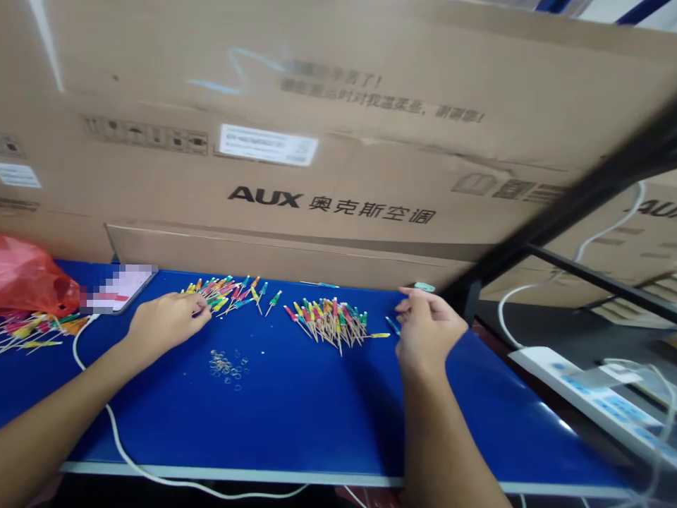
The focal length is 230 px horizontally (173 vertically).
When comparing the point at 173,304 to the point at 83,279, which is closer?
the point at 173,304

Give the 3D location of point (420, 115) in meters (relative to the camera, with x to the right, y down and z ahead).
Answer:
(0.109, -0.261, 0.375)

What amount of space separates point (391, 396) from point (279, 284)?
0.311 m

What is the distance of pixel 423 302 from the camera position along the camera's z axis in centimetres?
37.9

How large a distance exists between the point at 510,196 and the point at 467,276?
265 mm

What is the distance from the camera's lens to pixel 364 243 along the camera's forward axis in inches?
21.37

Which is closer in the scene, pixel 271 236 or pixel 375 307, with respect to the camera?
pixel 271 236

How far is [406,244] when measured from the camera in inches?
22.44

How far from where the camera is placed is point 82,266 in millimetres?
358

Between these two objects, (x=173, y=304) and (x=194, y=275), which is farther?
(x=194, y=275)

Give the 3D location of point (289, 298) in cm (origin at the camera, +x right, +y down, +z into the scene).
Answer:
(-10.6, 13.1, 50.1)

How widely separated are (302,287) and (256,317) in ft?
0.544

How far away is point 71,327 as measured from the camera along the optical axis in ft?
0.827

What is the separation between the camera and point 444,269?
649 mm

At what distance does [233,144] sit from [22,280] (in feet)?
1.638

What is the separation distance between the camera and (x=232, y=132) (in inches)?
11.43

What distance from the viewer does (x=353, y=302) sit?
22.46 inches

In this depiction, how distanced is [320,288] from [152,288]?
0.393 meters

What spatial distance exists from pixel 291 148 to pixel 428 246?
398 mm

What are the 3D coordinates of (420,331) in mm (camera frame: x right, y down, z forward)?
(96, 131, 352)

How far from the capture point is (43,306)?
226 millimetres
